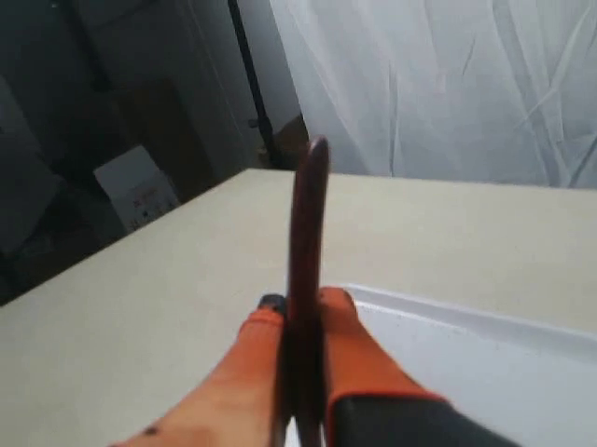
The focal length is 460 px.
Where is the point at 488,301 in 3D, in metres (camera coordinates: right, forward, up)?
(0.156, 0.379, -0.079)

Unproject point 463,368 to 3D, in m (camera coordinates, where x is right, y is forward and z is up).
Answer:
(0.116, 0.324, -0.115)

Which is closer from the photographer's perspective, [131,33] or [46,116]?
[131,33]

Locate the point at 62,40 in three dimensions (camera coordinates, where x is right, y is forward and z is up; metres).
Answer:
(-0.995, 1.972, 0.697)

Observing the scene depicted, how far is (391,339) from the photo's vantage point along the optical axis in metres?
0.370

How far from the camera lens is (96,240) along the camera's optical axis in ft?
4.990

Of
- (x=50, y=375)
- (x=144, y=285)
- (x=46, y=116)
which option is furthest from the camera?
(x=46, y=116)

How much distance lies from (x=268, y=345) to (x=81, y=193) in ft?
4.874

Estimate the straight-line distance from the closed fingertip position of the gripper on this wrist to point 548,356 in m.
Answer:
0.263

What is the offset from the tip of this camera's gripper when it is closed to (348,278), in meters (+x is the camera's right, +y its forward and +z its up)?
(0.051, 0.348, -0.042)

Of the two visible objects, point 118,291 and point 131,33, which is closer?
point 118,291

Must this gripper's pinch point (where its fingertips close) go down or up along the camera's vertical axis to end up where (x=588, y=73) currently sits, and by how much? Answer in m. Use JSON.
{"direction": "up", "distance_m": 0.191}

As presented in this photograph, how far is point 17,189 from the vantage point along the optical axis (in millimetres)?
1574

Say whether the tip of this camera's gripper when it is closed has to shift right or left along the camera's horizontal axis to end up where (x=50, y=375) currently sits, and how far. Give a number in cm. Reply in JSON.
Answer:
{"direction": "left", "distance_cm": 25.3}

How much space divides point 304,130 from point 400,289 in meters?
0.688

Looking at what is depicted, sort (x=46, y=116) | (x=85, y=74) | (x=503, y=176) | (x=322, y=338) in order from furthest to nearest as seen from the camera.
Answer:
(x=46, y=116) → (x=85, y=74) → (x=503, y=176) → (x=322, y=338)

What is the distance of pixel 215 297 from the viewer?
0.512m

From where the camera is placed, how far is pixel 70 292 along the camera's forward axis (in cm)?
64.6

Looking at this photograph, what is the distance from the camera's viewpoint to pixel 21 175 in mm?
1621

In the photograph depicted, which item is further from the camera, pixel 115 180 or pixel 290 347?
pixel 115 180

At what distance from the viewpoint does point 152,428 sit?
2.55 inches

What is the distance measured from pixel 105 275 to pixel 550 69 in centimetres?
65.9

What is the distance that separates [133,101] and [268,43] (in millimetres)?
801

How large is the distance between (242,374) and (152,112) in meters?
1.730

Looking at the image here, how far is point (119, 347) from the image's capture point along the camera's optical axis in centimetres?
48.2

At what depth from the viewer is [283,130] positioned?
1.129 metres
